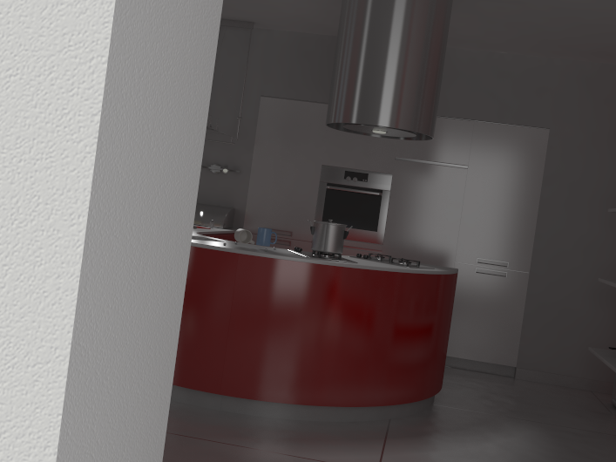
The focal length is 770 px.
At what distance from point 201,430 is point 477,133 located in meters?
3.58

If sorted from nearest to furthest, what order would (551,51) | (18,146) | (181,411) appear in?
(18,146) → (181,411) → (551,51)

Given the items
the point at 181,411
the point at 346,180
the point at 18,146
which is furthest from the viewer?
the point at 346,180

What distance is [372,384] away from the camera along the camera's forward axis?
4.32m

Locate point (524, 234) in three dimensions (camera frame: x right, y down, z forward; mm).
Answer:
(1746, 32, 6220)

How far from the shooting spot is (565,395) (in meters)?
5.84

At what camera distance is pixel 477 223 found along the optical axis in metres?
6.28

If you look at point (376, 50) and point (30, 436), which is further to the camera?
point (376, 50)

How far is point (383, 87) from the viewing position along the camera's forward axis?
4.24m

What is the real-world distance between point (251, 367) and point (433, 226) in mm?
2683

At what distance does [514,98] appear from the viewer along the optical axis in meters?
6.22

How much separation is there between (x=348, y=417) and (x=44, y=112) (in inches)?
151

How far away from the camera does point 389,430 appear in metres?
4.26

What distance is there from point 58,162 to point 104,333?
0.17 metres

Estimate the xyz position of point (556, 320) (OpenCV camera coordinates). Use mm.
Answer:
(1995, 717, 6186)

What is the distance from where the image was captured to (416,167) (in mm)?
6355

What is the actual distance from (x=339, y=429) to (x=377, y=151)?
113 inches

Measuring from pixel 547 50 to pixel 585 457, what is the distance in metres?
3.17

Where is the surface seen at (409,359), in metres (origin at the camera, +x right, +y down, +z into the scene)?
(0.59, 0.75, 4.48)

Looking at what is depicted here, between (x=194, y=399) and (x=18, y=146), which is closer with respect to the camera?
(x=18, y=146)

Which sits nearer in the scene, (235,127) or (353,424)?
(353,424)

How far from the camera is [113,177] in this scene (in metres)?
0.71

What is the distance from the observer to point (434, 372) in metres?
4.75
